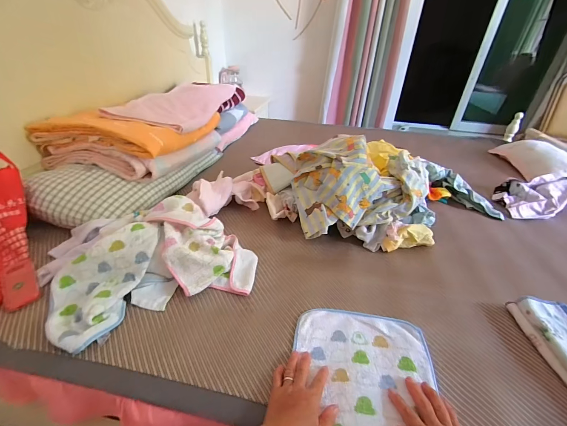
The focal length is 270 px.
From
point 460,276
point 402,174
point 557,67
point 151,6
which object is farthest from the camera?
point 557,67

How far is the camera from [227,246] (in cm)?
70.4

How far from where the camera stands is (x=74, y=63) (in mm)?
943

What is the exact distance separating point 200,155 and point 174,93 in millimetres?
350

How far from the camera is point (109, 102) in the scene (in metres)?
1.120

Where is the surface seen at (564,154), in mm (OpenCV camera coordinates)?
(1226, -253, 1164)

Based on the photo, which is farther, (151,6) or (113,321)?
(151,6)

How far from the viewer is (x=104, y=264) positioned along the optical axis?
0.585 meters

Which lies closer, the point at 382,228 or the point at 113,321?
the point at 113,321

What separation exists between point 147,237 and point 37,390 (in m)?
0.316

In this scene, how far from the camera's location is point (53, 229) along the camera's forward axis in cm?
78.7

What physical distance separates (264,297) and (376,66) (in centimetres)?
190.0

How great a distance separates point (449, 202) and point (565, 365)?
25.21 inches

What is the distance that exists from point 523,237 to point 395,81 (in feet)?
4.928

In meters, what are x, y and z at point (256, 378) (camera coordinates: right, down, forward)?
(-0.049, 0.293, 0.474)

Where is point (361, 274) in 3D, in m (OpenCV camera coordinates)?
(0.200, 0.158, 0.686)

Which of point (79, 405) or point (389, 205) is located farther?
point (389, 205)

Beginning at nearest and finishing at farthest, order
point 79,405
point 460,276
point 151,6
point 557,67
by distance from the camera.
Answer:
point 79,405, point 460,276, point 151,6, point 557,67

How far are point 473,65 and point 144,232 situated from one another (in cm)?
262.6

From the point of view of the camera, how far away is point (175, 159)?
0.893m

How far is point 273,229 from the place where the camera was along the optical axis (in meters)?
0.836

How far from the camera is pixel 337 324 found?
0.556m

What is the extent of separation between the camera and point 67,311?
548 millimetres
